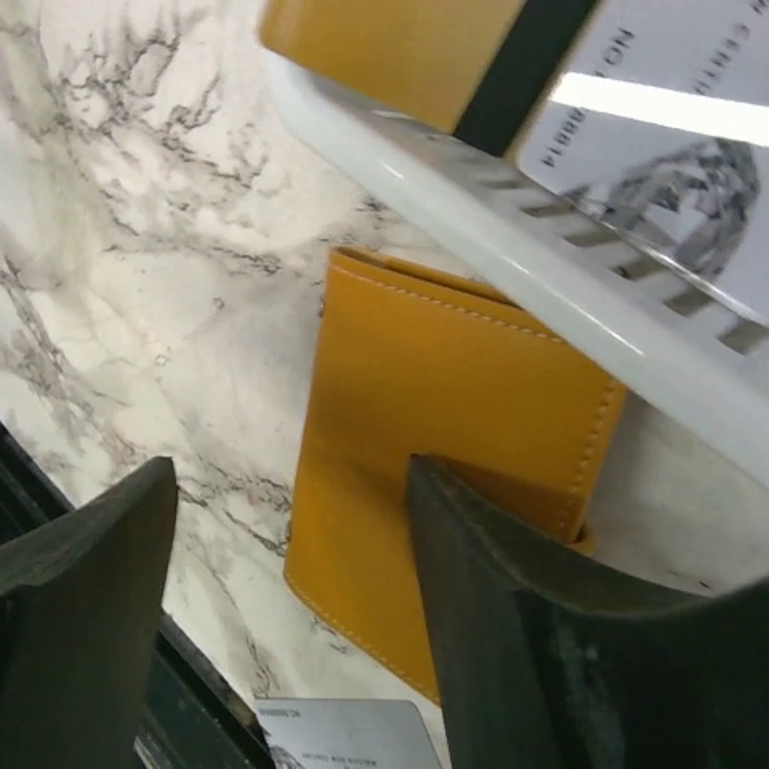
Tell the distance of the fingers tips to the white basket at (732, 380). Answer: 93 mm
